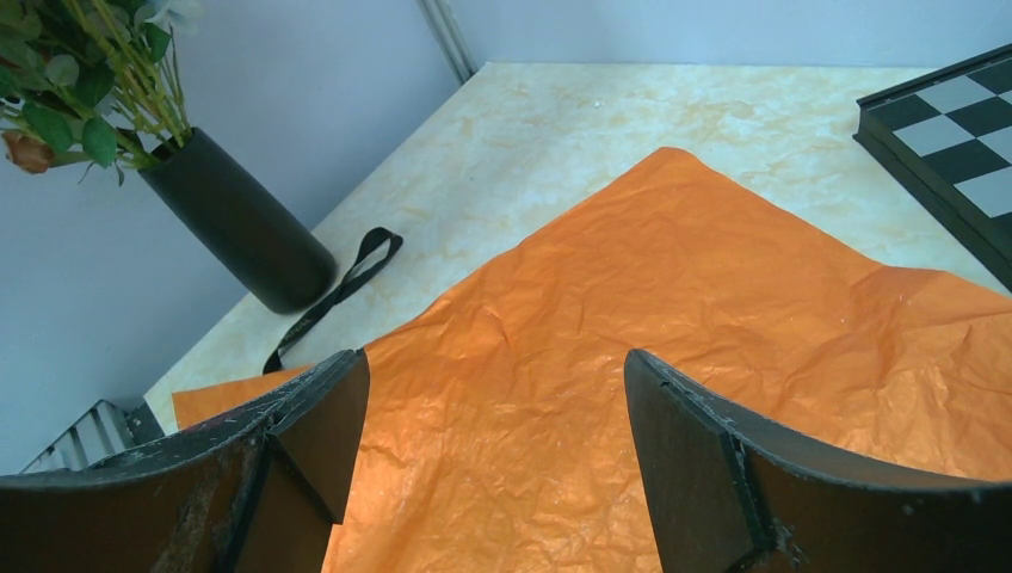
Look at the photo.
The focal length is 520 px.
(1) What's the real length of the black vase at <244, 226>, longest dimension?
Solution: approximately 8.2 in
(2) For my lab report, what is the width of the black vase at <244, 226>?
Solution: approximately 3.3 in
(3) Identify the one closer to the camera: the orange paper at <852, 345> or the mauve rose at <30, 154>.
Solution: the orange paper
